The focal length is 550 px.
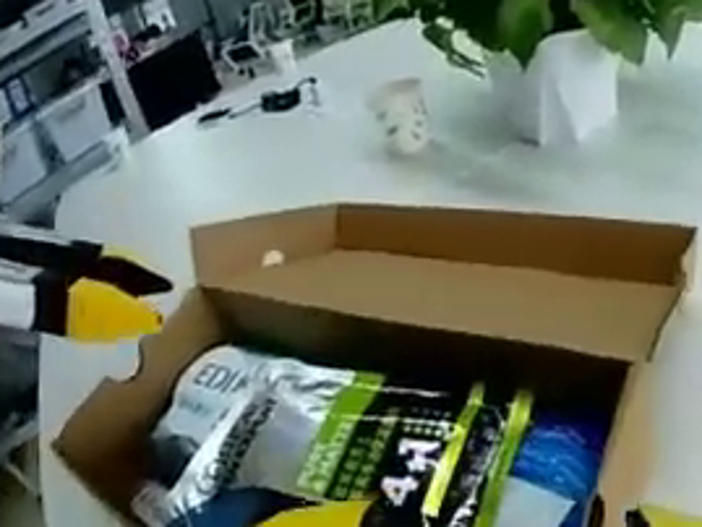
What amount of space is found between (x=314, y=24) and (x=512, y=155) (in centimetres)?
547.0

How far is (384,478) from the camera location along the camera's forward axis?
21.7 centimetres

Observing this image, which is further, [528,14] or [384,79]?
[384,79]

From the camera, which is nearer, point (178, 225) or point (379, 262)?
point (379, 262)

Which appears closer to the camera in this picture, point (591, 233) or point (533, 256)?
point (591, 233)

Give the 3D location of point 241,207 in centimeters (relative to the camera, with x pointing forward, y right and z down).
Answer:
(71.2, -14.6, -7.1)

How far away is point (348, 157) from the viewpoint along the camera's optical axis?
72.5 centimetres

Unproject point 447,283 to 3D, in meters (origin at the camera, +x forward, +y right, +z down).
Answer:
(0.348, 0.062, 0.013)

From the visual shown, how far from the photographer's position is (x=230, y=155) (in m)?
0.941

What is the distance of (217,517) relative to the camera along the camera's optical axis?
0.229 meters

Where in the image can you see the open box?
(421, 285)

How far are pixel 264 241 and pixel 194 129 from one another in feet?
3.119

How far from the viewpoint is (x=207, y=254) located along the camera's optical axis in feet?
1.251

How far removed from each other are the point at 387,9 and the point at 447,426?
47.2cm

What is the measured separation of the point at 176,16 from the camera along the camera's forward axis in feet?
18.399

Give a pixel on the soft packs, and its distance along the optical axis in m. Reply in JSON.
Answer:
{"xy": [379, 470], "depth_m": 0.221}

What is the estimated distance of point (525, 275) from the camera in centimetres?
35.2

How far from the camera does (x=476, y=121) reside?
687mm

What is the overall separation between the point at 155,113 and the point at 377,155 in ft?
6.411
